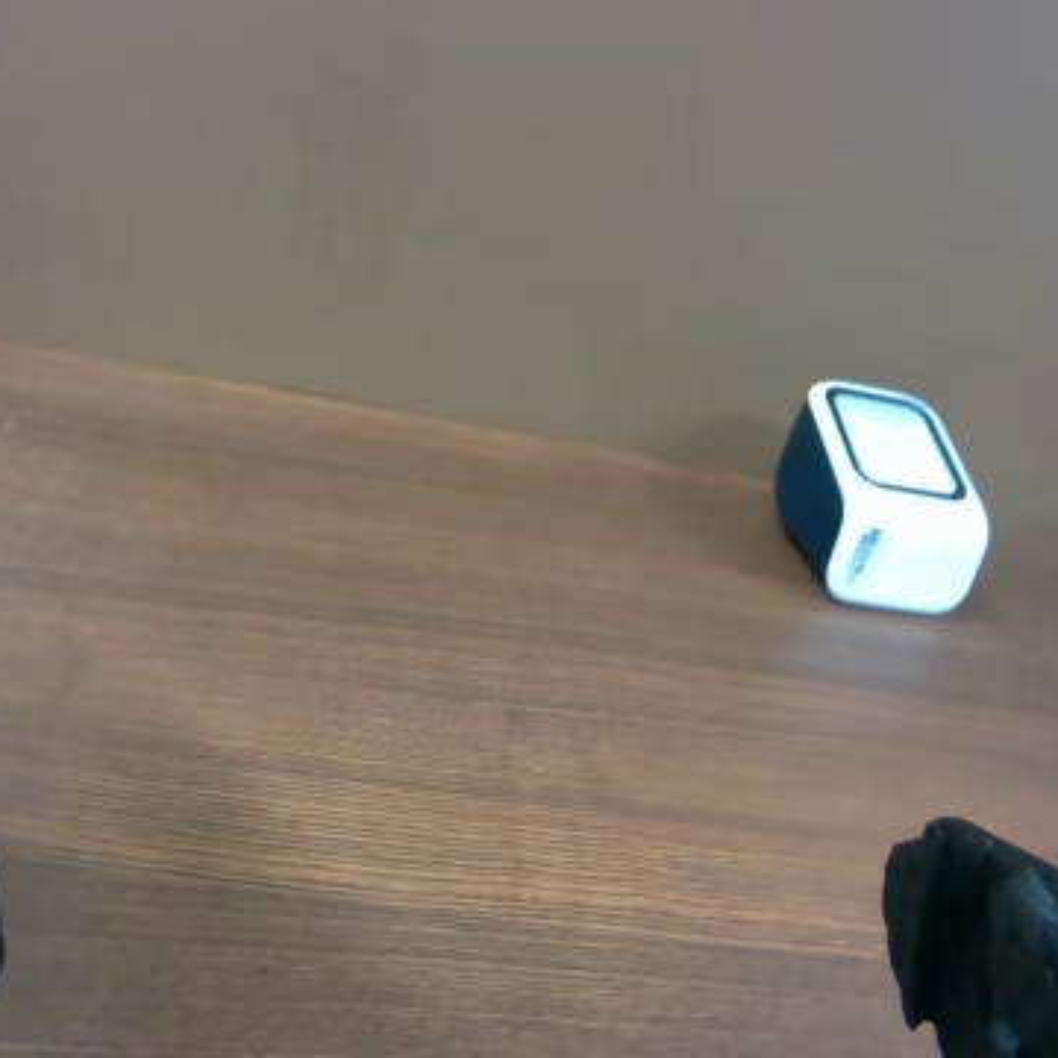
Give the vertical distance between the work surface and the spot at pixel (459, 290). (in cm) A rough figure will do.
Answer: approx. 8 cm
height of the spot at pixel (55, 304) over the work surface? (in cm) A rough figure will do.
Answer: approx. 3 cm
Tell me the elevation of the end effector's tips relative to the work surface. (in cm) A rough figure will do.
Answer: approx. 17 cm
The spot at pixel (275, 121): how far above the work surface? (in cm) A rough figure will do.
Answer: approx. 16 cm
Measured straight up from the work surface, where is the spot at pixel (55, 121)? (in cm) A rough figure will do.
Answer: approx. 13 cm
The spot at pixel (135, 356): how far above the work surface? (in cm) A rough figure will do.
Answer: approx. 0 cm
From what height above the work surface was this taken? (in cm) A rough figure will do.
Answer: approx. 25 cm
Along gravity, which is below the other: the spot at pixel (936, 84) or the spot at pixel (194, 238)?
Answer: the spot at pixel (194, 238)
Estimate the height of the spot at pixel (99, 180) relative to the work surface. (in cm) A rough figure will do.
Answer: approx. 11 cm
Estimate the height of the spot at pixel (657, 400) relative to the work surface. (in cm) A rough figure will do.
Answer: approx. 4 cm
